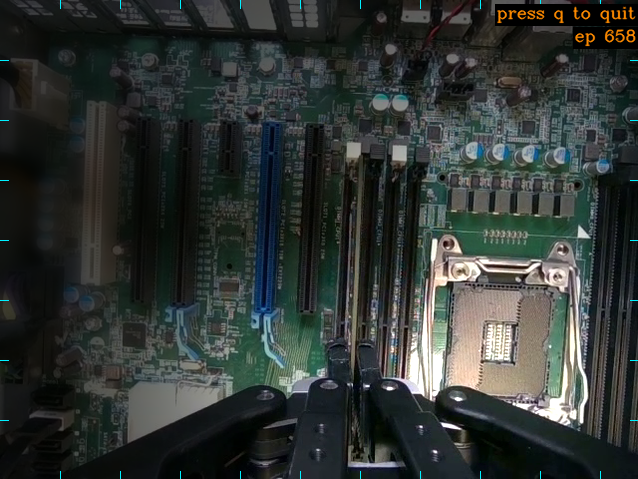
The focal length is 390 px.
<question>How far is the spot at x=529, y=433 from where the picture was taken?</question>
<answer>3.4 in</answer>
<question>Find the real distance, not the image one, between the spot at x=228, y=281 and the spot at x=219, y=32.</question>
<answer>4.8 in</answer>
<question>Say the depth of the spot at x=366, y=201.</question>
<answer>7.5 in</answer>
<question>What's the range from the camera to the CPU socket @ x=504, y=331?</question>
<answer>7.6 in</answer>
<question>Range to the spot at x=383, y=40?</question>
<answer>7.5 in</answer>
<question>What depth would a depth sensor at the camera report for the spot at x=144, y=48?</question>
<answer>7.6 in</answer>
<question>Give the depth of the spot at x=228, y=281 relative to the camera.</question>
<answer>7.7 in</answer>
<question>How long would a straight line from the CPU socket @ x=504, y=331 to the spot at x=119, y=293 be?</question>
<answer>7.6 in</answer>
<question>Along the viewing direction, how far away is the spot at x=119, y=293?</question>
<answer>7.8 in</answer>
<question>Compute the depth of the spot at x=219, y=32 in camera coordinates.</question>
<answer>7.4 in</answer>
